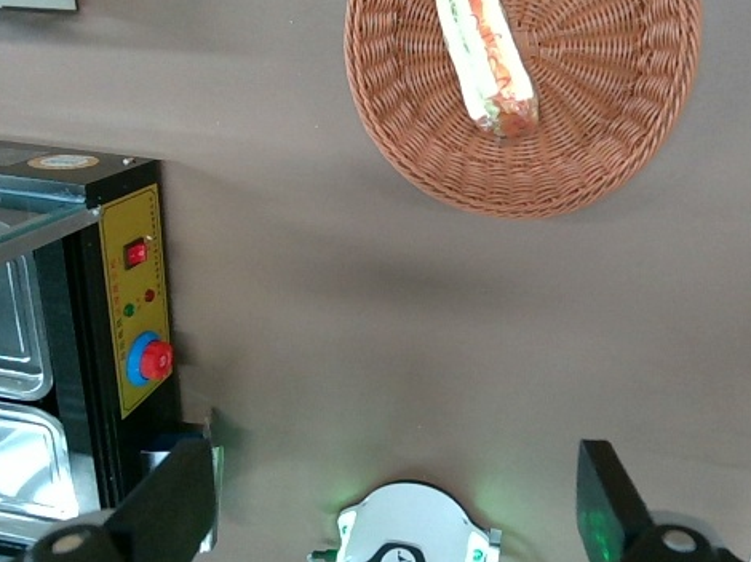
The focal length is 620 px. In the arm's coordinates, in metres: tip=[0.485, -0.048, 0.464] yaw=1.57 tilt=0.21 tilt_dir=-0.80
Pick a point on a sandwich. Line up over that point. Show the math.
Sandwich: pixel (486, 48)
Going straight down, the gripper lands at: (504, 159)
Offset right in the image ≈ -0.010 m
Offset up in the image ≈ 0.101 m
Image right, in the arm's axes = (cos(yaw), sin(yaw)) = (cos(1.57), sin(1.57)) = (0.001, 1.000)
Image up, in the arm's axes = (-sin(yaw), cos(yaw)) = (-1.000, 0.001)
Move = offset right × image right + offset up × image up = -0.010 × (0.001, 1.000) + 0.101 × (-1.000, 0.001) = (-0.101, -0.010) m
Target = tip + move = (0.485, -0.048) + (-0.101, -0.010) = (0.384, -0.058) m
Length of the move = √((-0.101)² + (-0.010)²) = 0.101 m
Lined up before the move (within 0.02 m)? 0.101 ≥ 0.02, so no
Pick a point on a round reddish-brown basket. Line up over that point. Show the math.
Round reddish-brown basket: pixel (603, 149)
Going straight down, the gripper lands at: (504, 159)
Offset right in the image ≈ 0.089 m
Offset up in the image ≈ 0.013 m
Image right, in the arm's axes = (cos(yaw), sin(yaw)) = (cos(1.57), sin(1.57)) = (0.001, 1.000)
Image up, in the arm's axes = (-sin(yaw), cos(yaw)) = (-1.000, 0.001)
Move = offset right × image right + offset up × image up = 0.089 × (0.001, 1.000) + 0.013 × (-1.000, 0.001) = (-0.013, 0.089) m
Target = tip + move = (0.485, -0.048) + (-0.013, 0.089) = (0.472, 0.041) m
Length of the move = √((-0.013)² + 0.089²) = 0.090 m
Lined up before the move (within 0.02 m)? 0.090 ≥ 0.02, so no
